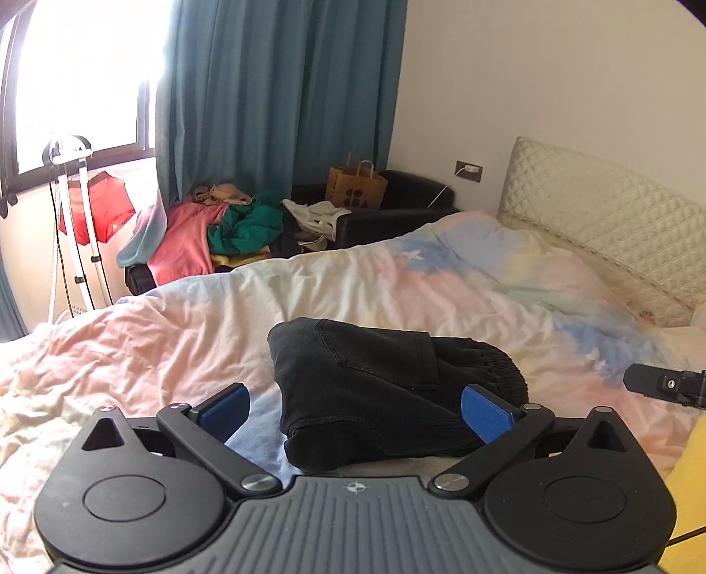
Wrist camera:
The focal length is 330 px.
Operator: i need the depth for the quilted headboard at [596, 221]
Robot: around 989mm
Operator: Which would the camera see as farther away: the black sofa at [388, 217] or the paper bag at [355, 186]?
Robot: the paper bag
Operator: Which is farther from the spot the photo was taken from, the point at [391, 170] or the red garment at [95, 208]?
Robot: the point at [391, 170]
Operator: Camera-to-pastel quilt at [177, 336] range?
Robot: around 560mm
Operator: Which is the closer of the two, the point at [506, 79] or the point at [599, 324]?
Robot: the point at [599, 324]
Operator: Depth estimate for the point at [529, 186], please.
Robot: around 1196mm
